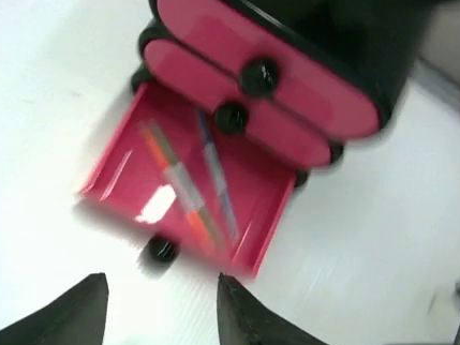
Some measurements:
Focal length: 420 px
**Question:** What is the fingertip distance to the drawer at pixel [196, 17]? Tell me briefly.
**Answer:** The straight-line distance between the gripper tips and the drawer at pixel [196, 17] is 21.5 centimetres.

